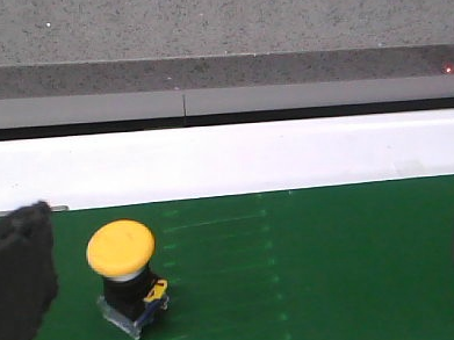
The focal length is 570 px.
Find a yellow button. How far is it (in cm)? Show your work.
Pixel: (120, 250)
Opposite edges: (87, 248), (153, 248)
Size in pixels = 153 − 87 = 66 px
Real size ≈ 3.8 cm
Distance from the camera = focal length × real size / size in pixels = 570 × 3.8 / 66 = 32.8 cm
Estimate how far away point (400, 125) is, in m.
0.618
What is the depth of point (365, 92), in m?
0.621
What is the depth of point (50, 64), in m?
0.546
